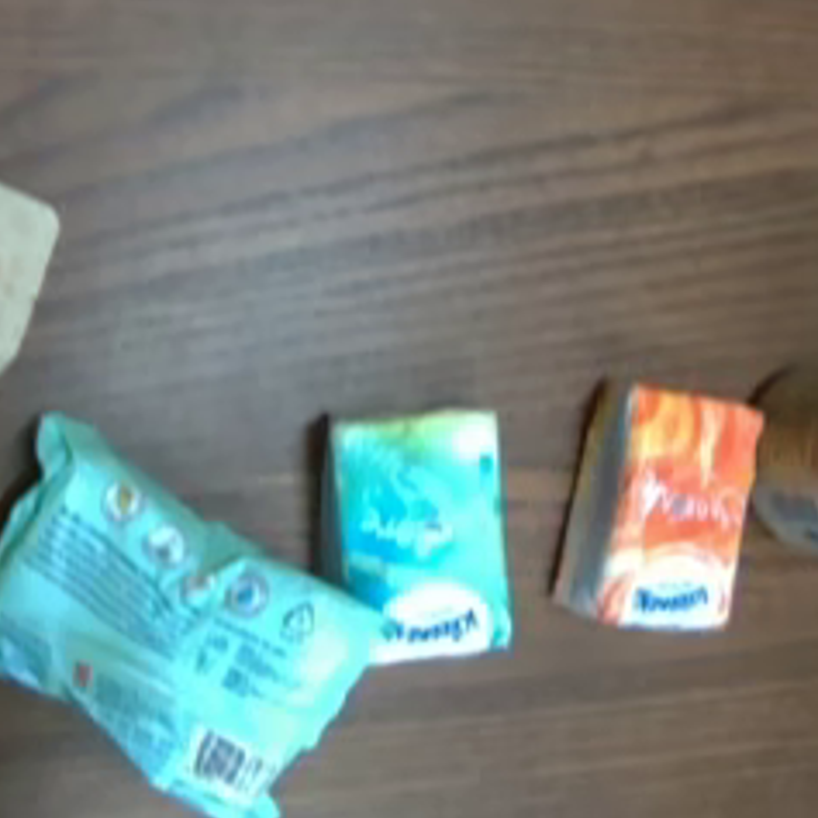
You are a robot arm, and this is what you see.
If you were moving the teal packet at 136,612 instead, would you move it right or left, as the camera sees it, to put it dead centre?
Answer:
right
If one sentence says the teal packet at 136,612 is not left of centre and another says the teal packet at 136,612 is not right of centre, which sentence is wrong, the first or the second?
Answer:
the first
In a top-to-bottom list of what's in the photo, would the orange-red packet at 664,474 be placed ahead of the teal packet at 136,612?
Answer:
yes
